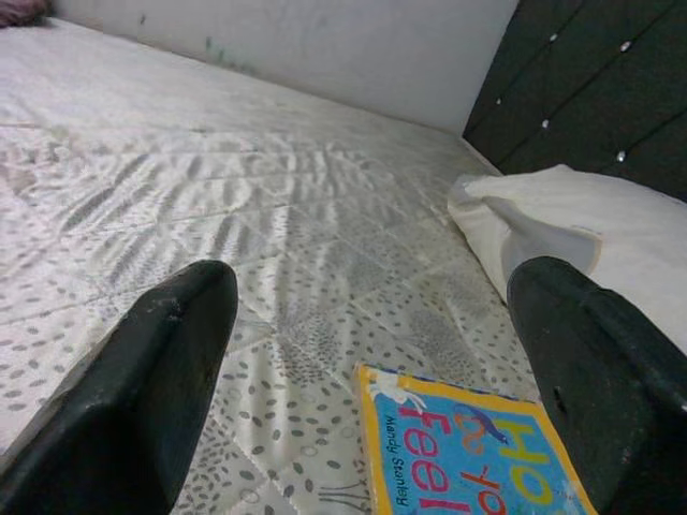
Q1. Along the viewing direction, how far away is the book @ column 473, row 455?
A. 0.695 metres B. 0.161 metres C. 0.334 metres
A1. C

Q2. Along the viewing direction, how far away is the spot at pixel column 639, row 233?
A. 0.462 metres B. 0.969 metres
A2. A

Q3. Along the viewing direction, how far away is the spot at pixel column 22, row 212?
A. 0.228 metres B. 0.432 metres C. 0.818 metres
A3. B

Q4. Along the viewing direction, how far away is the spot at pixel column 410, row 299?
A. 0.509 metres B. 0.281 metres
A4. A

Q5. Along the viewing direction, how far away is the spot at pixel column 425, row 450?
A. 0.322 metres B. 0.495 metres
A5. A

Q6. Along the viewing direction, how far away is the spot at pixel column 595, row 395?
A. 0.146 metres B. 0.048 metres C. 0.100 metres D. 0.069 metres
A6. D

